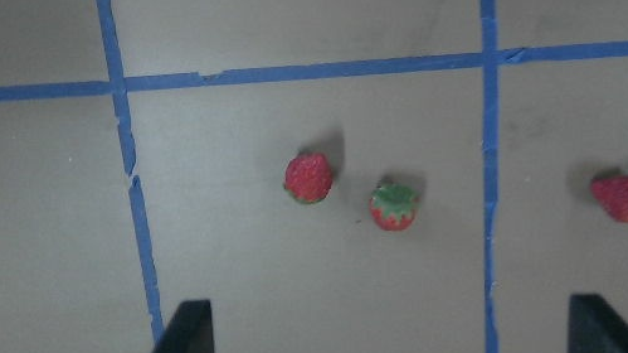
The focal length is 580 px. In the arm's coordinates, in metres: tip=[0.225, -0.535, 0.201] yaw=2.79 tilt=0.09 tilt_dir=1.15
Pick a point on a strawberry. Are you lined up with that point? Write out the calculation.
Strawberry: pixel (308, 174)
Going straight down, the gripper lands at: (366, 118)
Gap right in the image ~ -0.037 m
Gap up in the image ~ -0.030 m
Image right, in the arm's axes = (cos(yaw), sin(yaw)) = (cos(2.79), sin(2.79)) = (-0.939, 0.344)
Image up, in the arm's axes = (-sin(yaw), cos(yaw)) = (-0.344, -0.939)
Move = gap right * image right + gap up * image up = -0.037 * (-0.939, 0.344) + (-0.030) * (-0.344, -0.939) = (0.045, 0.015) m
Target = tip + move = (0.225, -0.535) + (0.045, 0.015) = (0.270, -0.520) m
Length of the move = sqrt(0.045**2 + 0.015**2) = 0.047 m
Lined up (within 0.02 m)? 0.047 >= 0.02, so no
